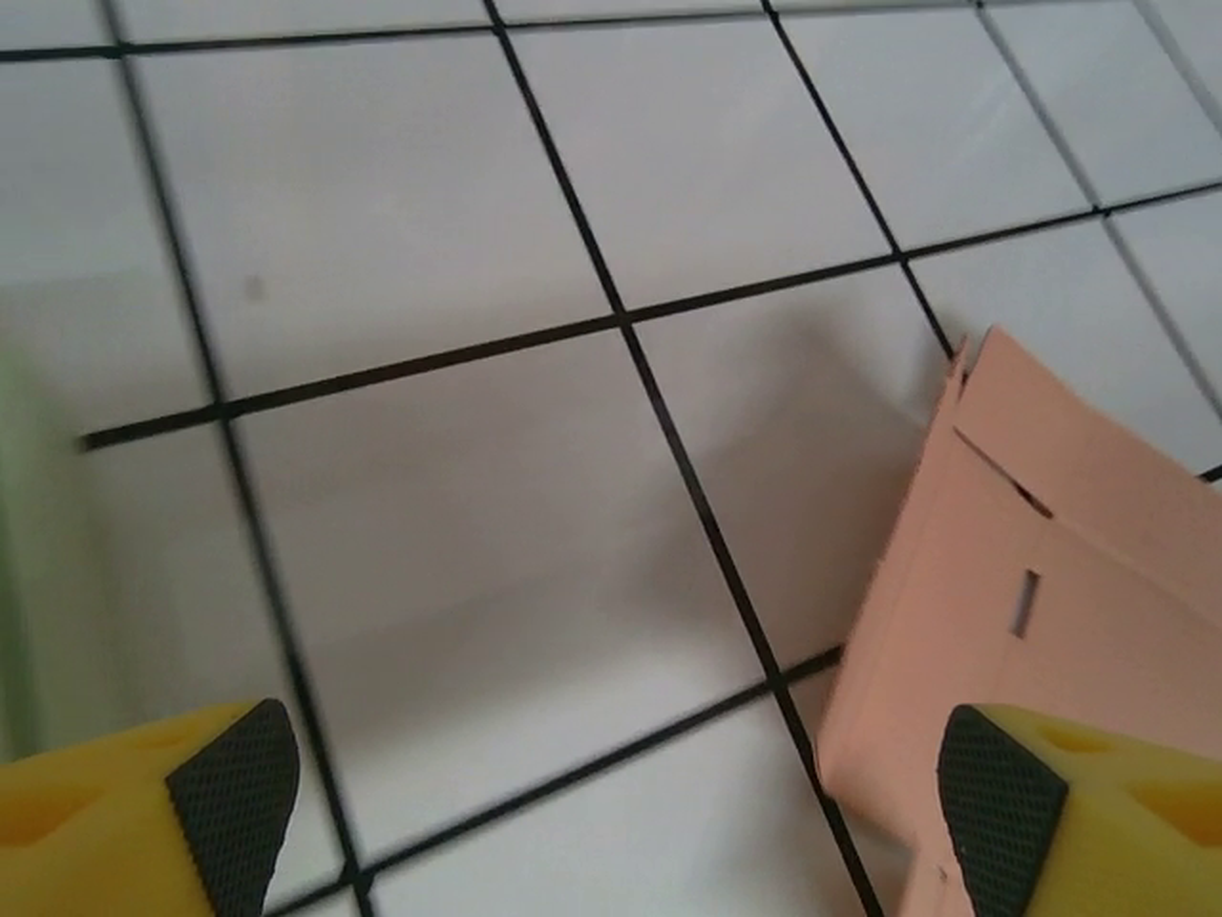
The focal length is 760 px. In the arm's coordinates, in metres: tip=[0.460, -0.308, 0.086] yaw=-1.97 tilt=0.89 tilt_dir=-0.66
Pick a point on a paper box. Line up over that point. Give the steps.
Paper box: pixel (1070, 612)
Where the gripper would land: (510, 750)
Error right in the image ≈ 0.157 m
Error up in the image ≈ 0.038 m
Image right, in the arm's axes = (cos(yaw), sin(yaw)) = (cos(-1.97), sin(-1.97)) = (-0.389, -0.921)
Image up, in the arm's axes = (-sin(yaw), cos(yaw)) = (0.921, -0.389)
Move = error right * image right + error up * image up = 0.157 * (-0.389, -0.921) + 0.038 * (0.921, -0.389) = (-0.026, -0.159) m
New position = tip + move = (0.460, -0.308) + (-0.026, -0.159) = (0.434, -0.467) m
Length of the move = sqrt((-0.026)^2 + (-0.159)^2) = 0.161 m
Lined up before moving (within 0.02 m)? 0.161 >= 0.02, so no
